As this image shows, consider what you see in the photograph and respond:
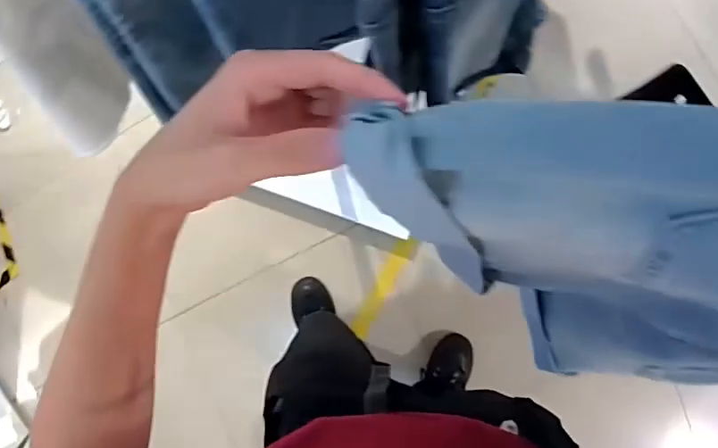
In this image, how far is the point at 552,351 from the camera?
1.805 feet

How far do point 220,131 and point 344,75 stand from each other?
6.3 centimetres

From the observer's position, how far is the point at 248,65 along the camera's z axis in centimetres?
24.8

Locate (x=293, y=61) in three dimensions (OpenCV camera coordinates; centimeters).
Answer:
(-3.0, -7.6, 24.8)

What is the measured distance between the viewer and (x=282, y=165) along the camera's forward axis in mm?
245

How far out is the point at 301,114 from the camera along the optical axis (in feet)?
0.940

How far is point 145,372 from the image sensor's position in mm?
319

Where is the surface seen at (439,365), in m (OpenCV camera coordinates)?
(0.209, 0.360, 1.364)

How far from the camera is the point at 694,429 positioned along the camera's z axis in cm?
131.4

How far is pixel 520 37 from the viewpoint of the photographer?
0.583m

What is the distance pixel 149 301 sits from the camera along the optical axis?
12.05 inches

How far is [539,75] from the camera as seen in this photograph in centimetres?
147.6

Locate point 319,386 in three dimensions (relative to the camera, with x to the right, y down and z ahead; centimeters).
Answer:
(-4.8, 20.4, 66.9)
